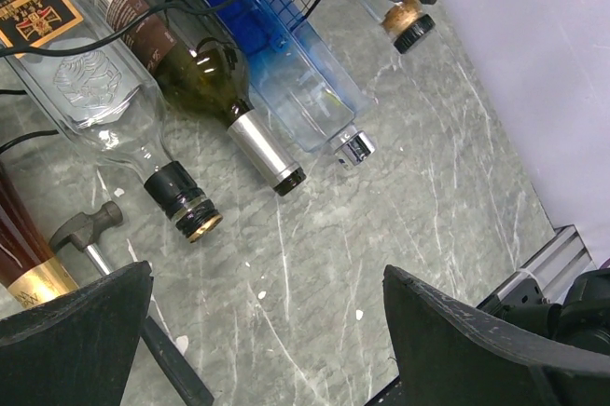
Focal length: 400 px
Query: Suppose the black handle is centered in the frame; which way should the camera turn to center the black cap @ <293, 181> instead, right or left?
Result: right
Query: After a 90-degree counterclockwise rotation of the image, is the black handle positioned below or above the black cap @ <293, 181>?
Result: below
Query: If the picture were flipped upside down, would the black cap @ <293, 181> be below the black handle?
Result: yes
